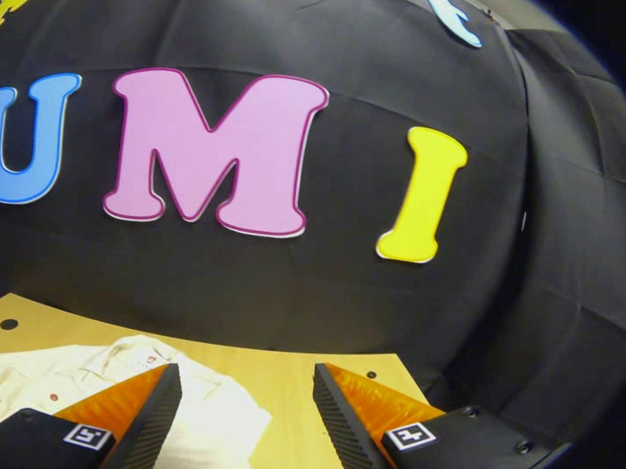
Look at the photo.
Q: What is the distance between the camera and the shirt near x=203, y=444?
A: 28.2cm
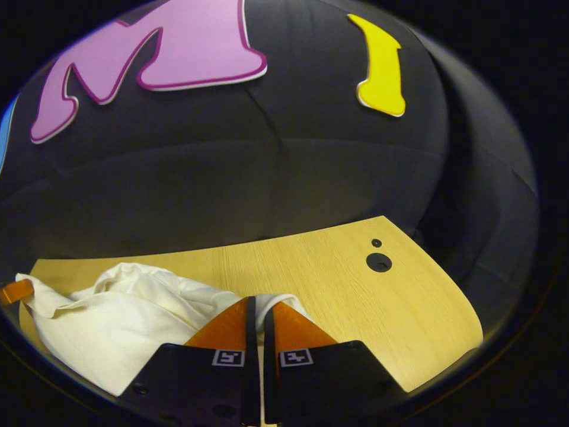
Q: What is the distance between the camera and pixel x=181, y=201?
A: 26.5cm
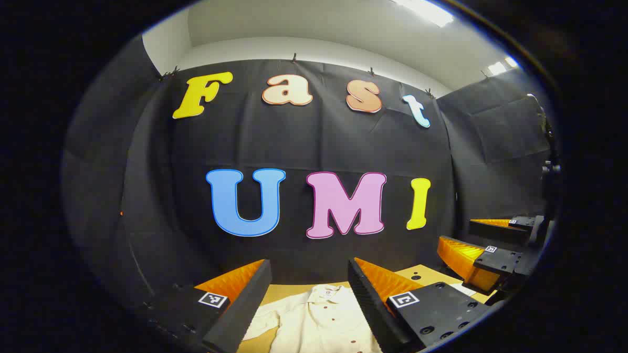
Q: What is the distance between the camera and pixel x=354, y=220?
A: 67.5cm
